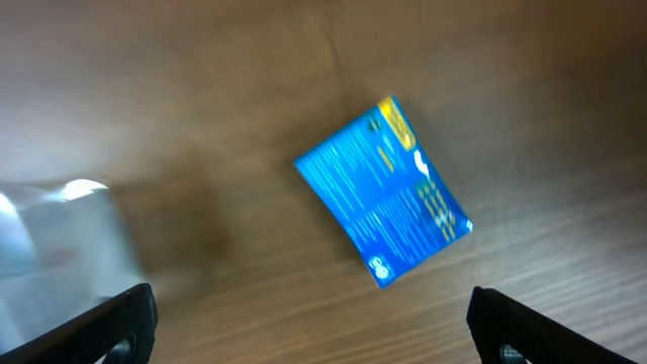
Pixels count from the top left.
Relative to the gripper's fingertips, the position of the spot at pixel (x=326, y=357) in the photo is lower.
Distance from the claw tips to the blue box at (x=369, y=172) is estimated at 14.2 cm.
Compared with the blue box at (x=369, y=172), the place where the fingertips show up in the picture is lower.
